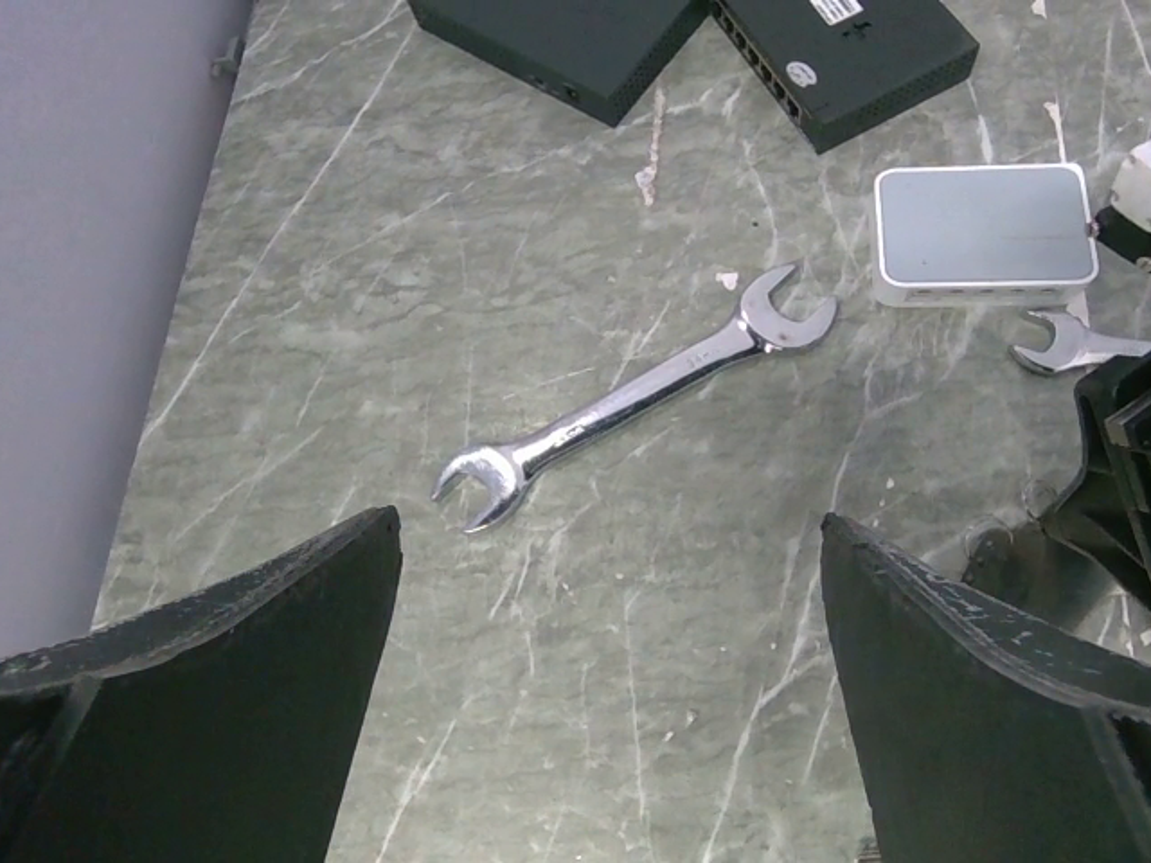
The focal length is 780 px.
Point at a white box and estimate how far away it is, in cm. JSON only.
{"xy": [981, 234], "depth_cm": 38.4}
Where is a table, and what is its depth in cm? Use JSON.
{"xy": [419, 270], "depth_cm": 44.0}
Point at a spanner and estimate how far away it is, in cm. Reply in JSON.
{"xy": [635, 401], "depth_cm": 39.5}
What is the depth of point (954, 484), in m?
0.369
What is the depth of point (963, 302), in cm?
39.4
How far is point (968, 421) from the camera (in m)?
0.377
